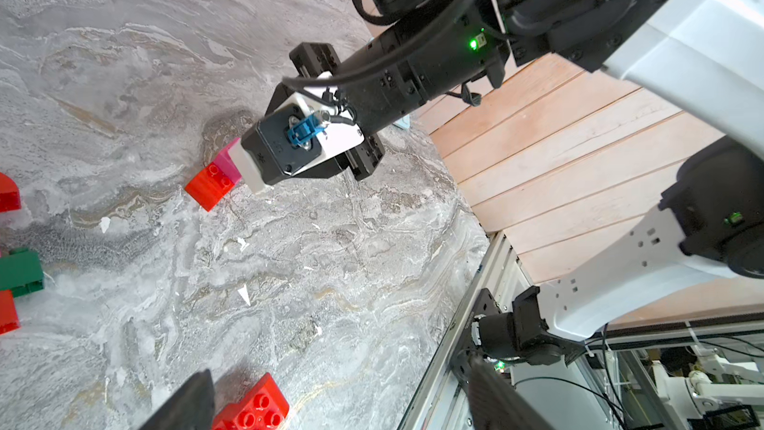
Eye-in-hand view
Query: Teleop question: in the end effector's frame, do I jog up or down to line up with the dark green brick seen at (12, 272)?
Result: down
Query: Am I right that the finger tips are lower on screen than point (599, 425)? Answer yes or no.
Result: No.
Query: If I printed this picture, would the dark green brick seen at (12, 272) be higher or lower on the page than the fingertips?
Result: Higher.
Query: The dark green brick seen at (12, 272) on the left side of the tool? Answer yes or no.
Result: Yes.
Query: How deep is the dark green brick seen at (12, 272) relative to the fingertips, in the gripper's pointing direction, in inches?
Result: 3.7
